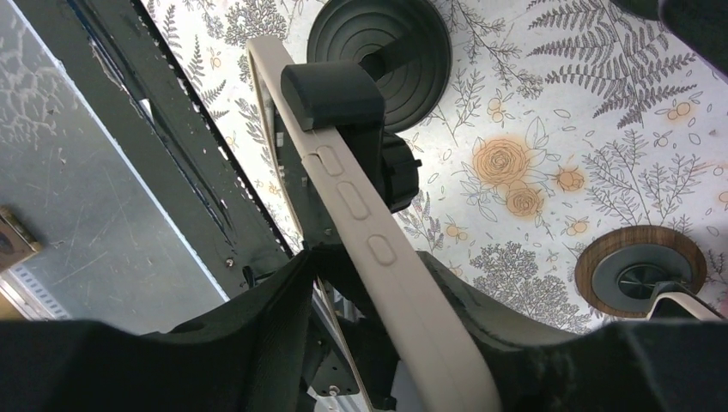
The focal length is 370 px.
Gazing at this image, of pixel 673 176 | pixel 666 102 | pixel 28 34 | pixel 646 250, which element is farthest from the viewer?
pixel 28 34

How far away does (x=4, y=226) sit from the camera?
0.508 meters

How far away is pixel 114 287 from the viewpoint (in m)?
0.530

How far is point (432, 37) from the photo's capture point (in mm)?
263

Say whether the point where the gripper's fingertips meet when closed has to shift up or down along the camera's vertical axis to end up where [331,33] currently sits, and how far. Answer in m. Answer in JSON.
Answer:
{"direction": "up", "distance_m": 0.153}

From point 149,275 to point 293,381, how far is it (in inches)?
18.79

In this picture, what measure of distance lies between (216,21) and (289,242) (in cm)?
22.1

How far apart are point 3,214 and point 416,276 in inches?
25.99

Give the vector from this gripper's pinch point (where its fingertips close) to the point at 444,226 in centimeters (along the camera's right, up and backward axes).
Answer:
(7.2, 0.3, -19.7)

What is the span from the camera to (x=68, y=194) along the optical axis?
0.462 metres

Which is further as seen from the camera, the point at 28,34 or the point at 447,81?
the point at 28,34

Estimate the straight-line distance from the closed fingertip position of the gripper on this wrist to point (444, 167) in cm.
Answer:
19.1

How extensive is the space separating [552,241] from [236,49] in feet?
1.057

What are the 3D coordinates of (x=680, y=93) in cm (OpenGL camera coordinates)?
(21.3, 8.0, -25.0)

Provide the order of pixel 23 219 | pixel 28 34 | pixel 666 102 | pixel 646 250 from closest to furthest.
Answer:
pixel 666 102
pixel 646 250
pixel 28 34
pixel 23 219

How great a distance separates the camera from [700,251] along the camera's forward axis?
0.950 ft

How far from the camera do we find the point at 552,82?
268 mm

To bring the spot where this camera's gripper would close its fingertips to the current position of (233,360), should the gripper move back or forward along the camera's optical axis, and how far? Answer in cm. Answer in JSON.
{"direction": "back", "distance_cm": 9.0}

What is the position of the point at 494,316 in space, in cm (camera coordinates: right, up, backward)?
(2.7, -2.3, -7.9)

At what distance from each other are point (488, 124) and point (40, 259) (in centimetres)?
65.1

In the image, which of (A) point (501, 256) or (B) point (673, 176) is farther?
(A) point (501, 256)

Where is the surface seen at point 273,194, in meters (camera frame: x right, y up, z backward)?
(-0.096, 0.016, -0.381)

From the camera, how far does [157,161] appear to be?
398 millimetres

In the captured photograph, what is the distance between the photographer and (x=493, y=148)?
301 mm

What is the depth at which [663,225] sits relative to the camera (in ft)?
0.962

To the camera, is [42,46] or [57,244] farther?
[57,244]

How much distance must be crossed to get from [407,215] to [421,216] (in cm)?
1.3
